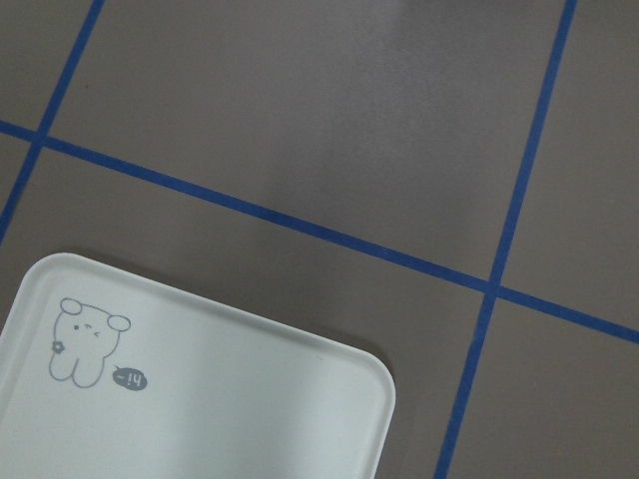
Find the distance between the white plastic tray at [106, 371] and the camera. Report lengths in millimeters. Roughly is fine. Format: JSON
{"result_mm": 367}
